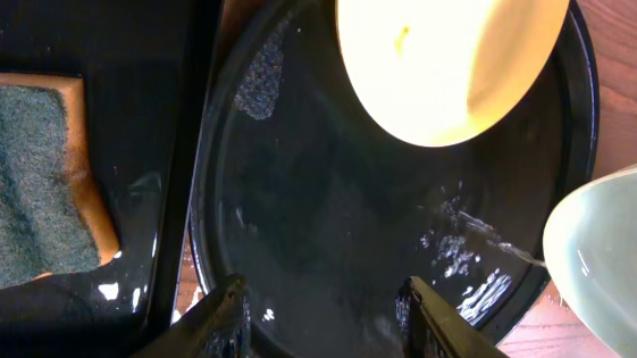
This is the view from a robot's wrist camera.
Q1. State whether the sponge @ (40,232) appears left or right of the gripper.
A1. Left, I think.

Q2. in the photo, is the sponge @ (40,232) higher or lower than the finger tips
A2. The sponge @ (40,232) is higher in the photo.

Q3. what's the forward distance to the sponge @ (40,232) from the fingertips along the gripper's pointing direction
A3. The sponge @ (40,232) is 6 centimetres ahead.

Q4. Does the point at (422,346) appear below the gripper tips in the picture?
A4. Yes.

